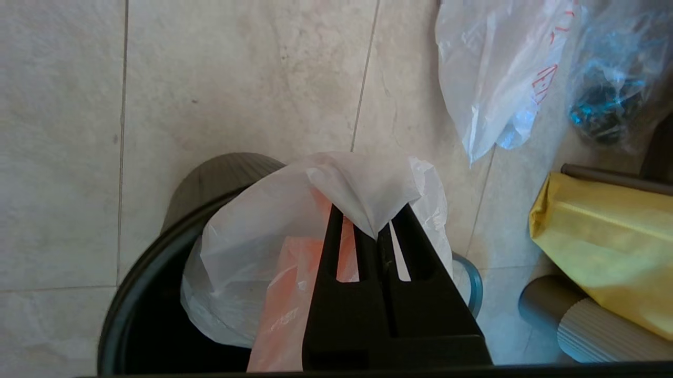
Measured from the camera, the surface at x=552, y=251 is 72.1 centimeters away.
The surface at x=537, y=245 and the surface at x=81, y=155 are 87.1 centimeters apart.
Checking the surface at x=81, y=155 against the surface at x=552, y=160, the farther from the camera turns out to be the surface at x=552, y=160.
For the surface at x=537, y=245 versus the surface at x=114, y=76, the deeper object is the surface at x=537, y=245.
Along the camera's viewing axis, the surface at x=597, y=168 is 71.9 centimeters out.
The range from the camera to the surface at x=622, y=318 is 66.6 centimeters.
